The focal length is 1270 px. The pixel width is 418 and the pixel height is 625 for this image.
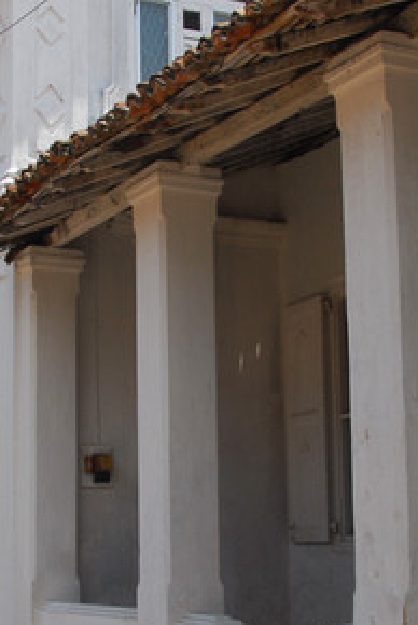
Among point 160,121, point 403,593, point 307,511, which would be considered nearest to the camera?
point 403,593

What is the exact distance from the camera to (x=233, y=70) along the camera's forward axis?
5.81 meters

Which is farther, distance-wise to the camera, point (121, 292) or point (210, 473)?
point (121, 292)

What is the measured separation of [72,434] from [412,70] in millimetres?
4334

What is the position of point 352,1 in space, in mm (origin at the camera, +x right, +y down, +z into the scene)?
(569, -1241, 5119)

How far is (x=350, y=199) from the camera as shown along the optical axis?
5.68m

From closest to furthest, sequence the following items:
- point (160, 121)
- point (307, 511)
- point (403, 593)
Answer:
1. point (403, 593)
2. point (160, 121)
3. point (307, 511)

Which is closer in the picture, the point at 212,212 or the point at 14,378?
the point at 212,212

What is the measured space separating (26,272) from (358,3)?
4417mm

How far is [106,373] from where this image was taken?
9.32 meters

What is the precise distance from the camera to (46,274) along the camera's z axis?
898 cm

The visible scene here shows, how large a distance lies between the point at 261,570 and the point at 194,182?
124 inches

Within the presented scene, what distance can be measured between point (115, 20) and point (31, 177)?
3311 mm

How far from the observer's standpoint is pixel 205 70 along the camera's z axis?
5675mm

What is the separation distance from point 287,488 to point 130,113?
12.7 ft

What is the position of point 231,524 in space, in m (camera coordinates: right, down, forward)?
(0.16, 1.51, 9.00)

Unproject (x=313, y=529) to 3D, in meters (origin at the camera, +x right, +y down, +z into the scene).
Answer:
(0.73, 1.51, 8.89)

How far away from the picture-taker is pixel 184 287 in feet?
24.1

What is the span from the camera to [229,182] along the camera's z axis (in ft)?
30.5

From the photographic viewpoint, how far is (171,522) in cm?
709

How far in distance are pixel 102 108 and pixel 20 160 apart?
90 centimetres

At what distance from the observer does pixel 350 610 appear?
843 cm

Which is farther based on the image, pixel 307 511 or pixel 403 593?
pixel 307 511
